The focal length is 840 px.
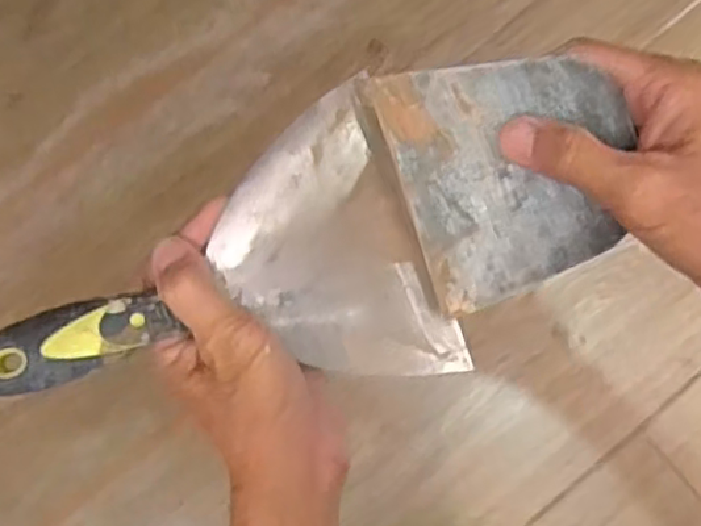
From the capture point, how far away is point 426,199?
0.364 meters

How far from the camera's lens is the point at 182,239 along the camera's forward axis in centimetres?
37.5

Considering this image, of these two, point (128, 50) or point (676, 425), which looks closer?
point (676, 425)

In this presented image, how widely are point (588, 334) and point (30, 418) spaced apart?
1.284ft

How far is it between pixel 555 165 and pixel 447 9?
0.349 meters

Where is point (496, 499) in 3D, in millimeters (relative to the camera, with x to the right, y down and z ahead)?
(99, 160, 570)

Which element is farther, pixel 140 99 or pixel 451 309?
pixel 140 99

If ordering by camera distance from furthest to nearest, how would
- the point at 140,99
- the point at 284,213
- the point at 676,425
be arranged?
the point at 140,99 > the point at 676,425 > the point at 284,213

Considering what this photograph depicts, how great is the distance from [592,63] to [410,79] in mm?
74

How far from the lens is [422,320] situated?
0.389 metres

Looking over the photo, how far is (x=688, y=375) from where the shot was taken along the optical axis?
573 mm

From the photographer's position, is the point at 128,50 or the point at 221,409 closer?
the point at 221,409

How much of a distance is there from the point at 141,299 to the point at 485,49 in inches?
14.74

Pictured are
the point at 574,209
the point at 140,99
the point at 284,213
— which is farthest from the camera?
the point at 140,99

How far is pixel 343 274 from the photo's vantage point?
1.277ft

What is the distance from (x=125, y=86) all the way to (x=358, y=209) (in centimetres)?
32.0

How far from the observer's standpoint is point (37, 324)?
362mm

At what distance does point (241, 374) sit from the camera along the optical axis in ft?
1.163

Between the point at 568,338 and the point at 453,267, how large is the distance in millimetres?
245

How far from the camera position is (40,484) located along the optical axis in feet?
1.899

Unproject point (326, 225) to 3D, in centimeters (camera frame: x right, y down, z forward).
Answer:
(-1.1, -1.7, 38.9)

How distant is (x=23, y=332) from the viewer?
0.361 m

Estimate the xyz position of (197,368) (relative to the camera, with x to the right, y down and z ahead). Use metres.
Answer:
(-0.067, 0.046, 0.371)
